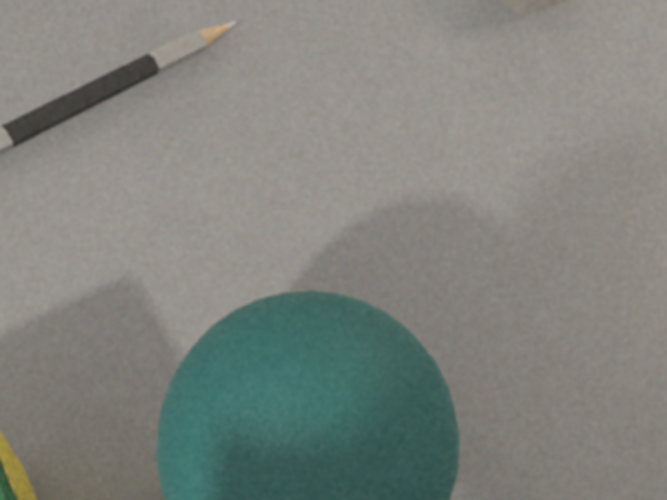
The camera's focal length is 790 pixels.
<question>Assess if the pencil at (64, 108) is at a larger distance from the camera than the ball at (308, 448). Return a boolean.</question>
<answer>true</answer>
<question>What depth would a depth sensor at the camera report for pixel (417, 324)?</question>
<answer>roughly 20.4 centimeters</answer>
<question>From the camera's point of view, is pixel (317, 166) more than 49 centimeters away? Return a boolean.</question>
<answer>false</answer>
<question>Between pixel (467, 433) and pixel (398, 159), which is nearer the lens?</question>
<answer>pixel (467, 433)</answer>
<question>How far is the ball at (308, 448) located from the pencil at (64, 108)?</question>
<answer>roughly 17.0 centimeters</answer>
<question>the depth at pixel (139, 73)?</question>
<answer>roughly 26.4 centimeters</answer>
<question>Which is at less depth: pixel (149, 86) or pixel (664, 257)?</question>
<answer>pixel (664, 257)</answer>
